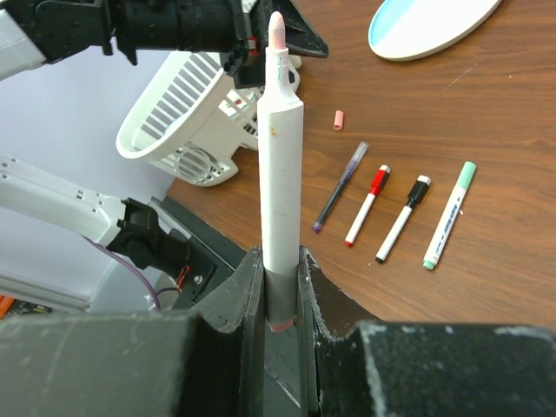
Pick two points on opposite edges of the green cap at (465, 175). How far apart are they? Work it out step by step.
Real span ~ 2.9 cm
Opposite edges: (461, 187), (471, 162)
Apparent span = sqrt((471 - 461)**2 + (187 - 162)**2) = 27 px
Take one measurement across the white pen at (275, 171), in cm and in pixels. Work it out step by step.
Real span ~ 1.2 cm
Opposite edges: (260, 171), (301, 171)
Apparent span = 301 - 260 = 41 px
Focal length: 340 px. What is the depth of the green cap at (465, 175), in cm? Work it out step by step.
Distance = focal length * real span / apparent span = 340 * 2.9 / 27 = 36.5 cm
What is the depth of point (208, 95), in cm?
51.6
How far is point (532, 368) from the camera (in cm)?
3.0
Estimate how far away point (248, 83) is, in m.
0.437
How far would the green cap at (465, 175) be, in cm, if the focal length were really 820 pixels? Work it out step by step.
Distance = focal length * real span / apparent span = 820 * 2.9 / 27 = 88.1 cm
